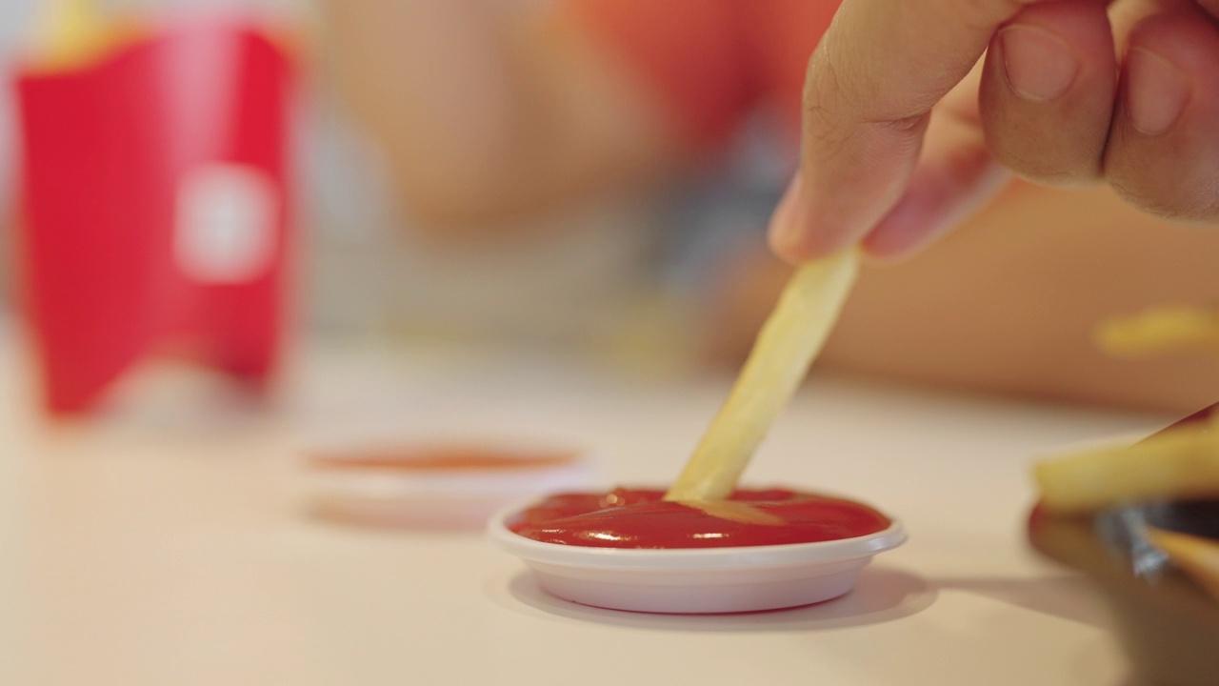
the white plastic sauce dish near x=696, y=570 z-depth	27.7 centimeters
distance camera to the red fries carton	56.4 centimeters
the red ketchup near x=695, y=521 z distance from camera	28.4 centimeters
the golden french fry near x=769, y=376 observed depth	30.7 centimeters
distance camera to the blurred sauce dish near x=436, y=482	37.0 centimeters
